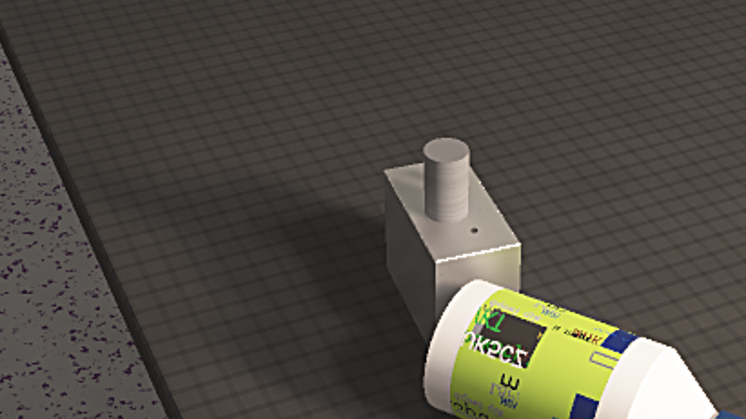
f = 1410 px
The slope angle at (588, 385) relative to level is 40°.
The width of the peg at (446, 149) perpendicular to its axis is 1 inch.
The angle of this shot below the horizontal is 35°.
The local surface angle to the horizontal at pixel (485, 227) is 1°.
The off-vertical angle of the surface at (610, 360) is 77°.
